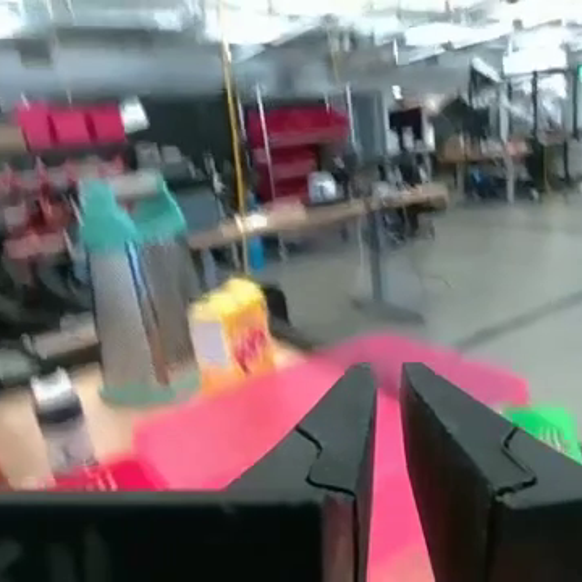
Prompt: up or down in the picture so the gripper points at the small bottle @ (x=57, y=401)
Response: Down.

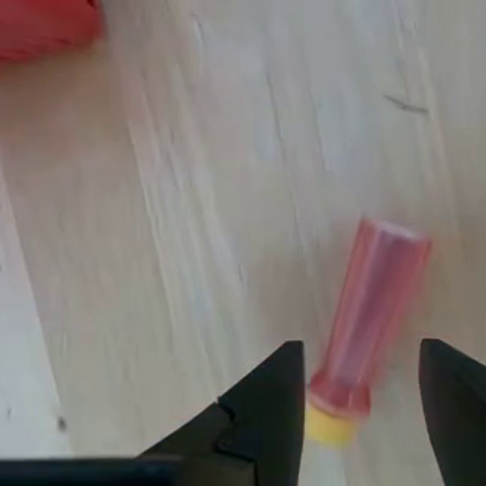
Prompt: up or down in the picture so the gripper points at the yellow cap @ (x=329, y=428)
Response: Down.

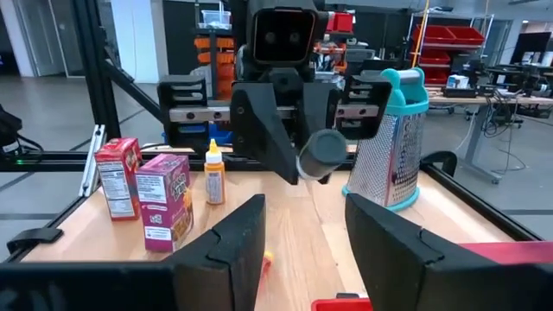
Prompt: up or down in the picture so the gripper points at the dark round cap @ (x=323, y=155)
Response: Up.

